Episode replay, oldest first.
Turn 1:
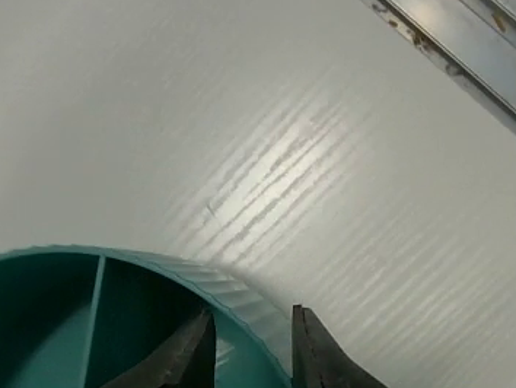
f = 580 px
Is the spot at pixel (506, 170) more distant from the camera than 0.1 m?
yes
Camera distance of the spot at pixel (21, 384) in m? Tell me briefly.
0.220 m.
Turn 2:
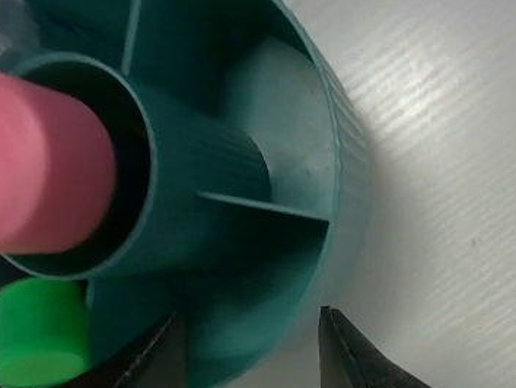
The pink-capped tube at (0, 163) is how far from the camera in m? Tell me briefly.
About 0.129 m.
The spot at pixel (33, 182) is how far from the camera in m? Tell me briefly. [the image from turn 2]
Depth: 0.132 m.
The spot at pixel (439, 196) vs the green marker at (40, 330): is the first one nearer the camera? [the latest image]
no
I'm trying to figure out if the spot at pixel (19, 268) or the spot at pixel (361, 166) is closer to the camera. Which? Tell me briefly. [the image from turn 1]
The spot at pixel (19, 268), by the look of it.
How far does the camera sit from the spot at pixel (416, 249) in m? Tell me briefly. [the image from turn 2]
Looks like 0.244 m.
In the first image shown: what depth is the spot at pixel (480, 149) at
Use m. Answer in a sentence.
It's 0.234 m away.
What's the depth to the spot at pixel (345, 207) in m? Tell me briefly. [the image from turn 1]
Close to 0.240 m.
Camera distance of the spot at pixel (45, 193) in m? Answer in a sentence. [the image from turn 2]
It's roughly 0.135 m from the lens.
